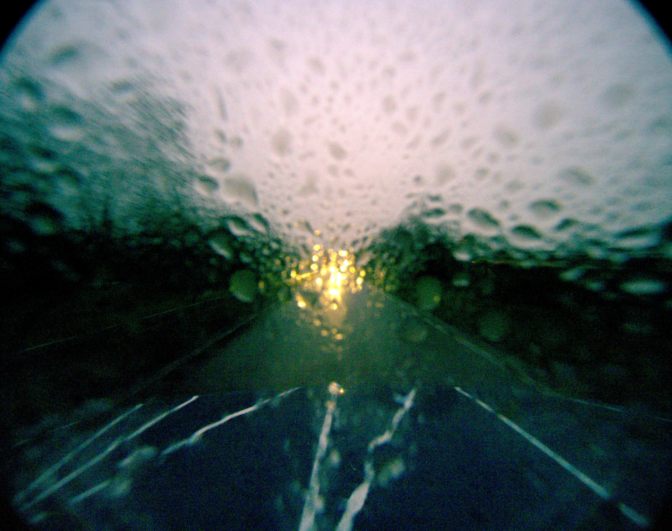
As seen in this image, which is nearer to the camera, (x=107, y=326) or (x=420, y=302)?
(x=107, y=326)

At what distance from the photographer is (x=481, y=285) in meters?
13.2

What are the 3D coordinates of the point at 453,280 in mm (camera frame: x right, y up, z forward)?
(8084, -841, 16369)

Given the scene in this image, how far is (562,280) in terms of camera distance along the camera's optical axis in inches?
365

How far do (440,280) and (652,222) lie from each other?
13.5 m

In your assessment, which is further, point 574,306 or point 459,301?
point 459,301

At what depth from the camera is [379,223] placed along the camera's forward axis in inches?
1721

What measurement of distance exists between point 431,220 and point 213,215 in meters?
21.7

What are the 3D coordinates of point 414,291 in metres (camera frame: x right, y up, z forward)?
(4.27, -1.31, 13.04)

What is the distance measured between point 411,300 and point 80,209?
5355 centimetres

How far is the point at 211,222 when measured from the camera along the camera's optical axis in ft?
81.3

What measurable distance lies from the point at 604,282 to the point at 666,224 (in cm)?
1411

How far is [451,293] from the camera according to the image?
13212mm

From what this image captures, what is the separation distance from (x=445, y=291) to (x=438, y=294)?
10.6ft

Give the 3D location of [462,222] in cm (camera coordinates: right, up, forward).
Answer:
(791, 285, 1493)

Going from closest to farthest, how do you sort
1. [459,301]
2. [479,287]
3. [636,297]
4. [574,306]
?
1. [636,297]
2. [574,306]
3. [459,301]
4. [479,287]

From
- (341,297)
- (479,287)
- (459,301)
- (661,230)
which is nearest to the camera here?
(459,301)

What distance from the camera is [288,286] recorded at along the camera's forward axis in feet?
59.2

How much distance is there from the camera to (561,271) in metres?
10.2

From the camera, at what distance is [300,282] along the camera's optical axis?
22.5 meters

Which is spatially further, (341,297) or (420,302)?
(341,297)

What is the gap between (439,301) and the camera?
9888 millimetres

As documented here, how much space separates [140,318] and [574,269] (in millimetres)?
15641
